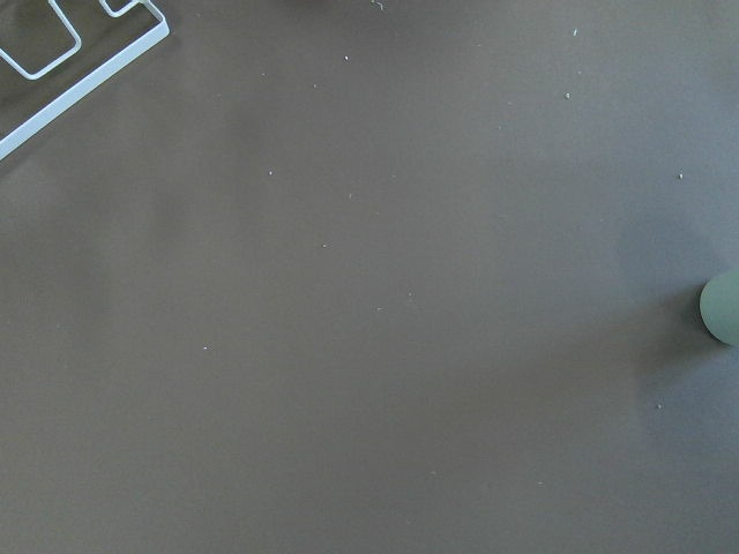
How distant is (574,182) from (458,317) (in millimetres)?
145

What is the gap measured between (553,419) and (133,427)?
0.946 ft

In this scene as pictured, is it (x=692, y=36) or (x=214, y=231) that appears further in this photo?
(x=692, y=36)

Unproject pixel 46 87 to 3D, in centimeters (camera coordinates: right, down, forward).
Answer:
(-22.7, -13.6, 37.5)

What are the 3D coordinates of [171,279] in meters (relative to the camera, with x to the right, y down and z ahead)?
(-0.135, 0.000, 0.366)

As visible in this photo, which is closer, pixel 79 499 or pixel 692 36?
pixel 79 499

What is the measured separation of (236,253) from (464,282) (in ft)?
0.544

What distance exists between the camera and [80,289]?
35.7 cm

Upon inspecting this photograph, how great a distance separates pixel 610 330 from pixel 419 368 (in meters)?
0.150

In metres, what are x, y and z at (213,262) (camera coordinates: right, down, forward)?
(-0.109, -0.012, 0.372)

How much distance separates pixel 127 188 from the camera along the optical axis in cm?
37.2

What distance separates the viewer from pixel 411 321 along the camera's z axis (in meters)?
0.385

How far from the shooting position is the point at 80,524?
0.333m

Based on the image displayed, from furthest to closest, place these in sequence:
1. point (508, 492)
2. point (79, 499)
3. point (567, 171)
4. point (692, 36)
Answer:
point (692, 36) → point (567, 171) → point (508, 492) → point (79, 499)

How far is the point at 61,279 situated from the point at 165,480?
14.9 centimetres

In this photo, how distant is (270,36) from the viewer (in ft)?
1.335

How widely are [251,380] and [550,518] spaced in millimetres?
229

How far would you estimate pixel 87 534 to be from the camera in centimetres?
33.3

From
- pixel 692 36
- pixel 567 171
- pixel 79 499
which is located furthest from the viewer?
pixel 692 36

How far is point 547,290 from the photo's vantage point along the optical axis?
0.404 meters

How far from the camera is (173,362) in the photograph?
0.357m

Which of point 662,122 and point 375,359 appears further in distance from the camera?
point 662,122

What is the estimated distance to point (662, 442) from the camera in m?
0.396
